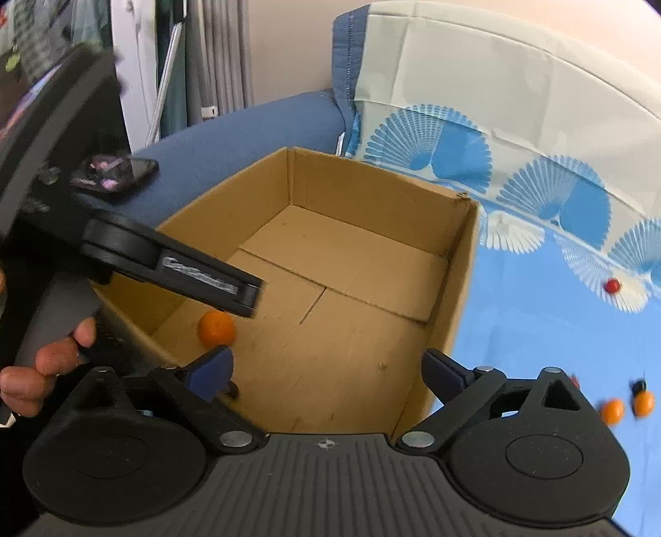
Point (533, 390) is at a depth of 7 cm.
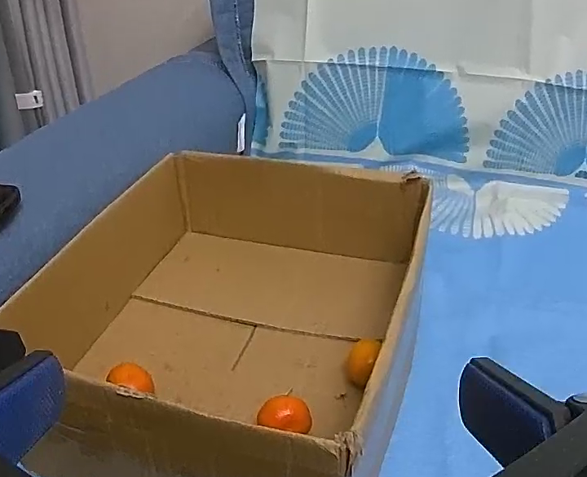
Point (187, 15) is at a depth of 110 cm.
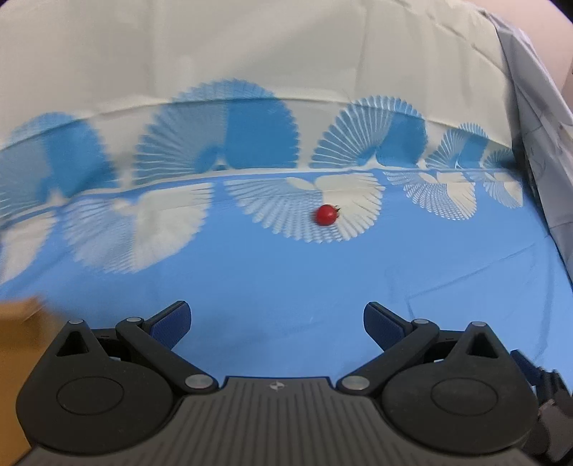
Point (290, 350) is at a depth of 28 cm.
